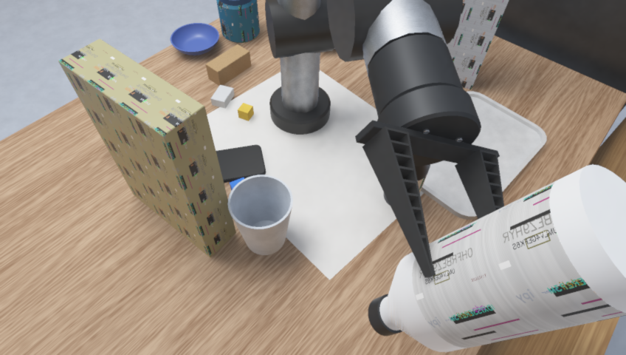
Q: closer to camera: the point at column 369, row 73 or the bottle @ column 517, row 269?
A: bottle @ column 517, row 269
Q: Find the depth of the cup @ column 260, row 211. Answer in inches. Digits only.
A: 25.7
Q: Need depth of the bowl @ column 195, row 38 from the camera. Answer in inches. Digits only.
A: 37.4
Q: Distance between the cup @ column 260, row 211 and the point at column 255, row 29 please
Answer in inches. Digits only.
A: 19.0
